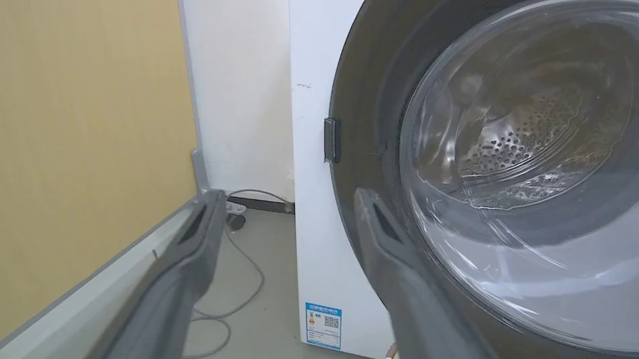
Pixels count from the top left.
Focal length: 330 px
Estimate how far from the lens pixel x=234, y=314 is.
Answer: The distance from the camera to pixel x=234, y=314 comes out to 773 millimetres.
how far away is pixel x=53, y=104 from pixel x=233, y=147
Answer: The 3D distance between pixel x=233, y=147 and pixel x=53, y=104 comes to 554 millimetres.
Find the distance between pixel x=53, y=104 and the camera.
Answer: The distance from the camera to pixel x=53, y=104 comes out to 629 millimetres.
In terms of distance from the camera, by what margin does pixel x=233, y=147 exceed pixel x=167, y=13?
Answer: From the viewpoint, pixel x=233, y=147 is farther than pixel x=167, y=13 by approximately 236 millimetres.
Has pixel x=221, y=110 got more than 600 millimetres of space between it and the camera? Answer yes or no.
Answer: Yes.
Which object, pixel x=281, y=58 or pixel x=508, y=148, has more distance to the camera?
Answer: Between pixel x=281, y=58 and pixel x=508, y=148, the object deeper in the scene is pixel x=281, y=58.
